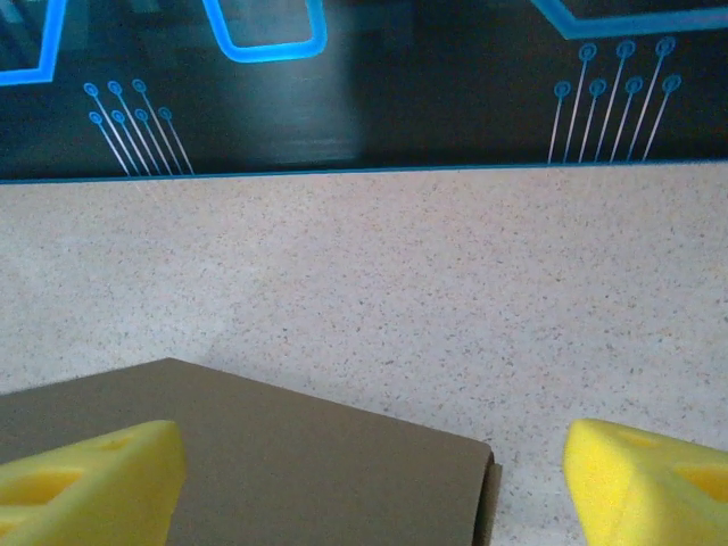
(1) Range to point column 685, row 418? Spell it out.
Solution: Thirty-two centimetres.
(2) So how far away from us is point column 288, row 231 in this picture? Spell it out.
Solution: Fifty-three centimetres.
(3) What's the spatial distance between point column 685, row 418 and point column 129, row 284? Spell it out.
Solution: Fifty-four centimetres.
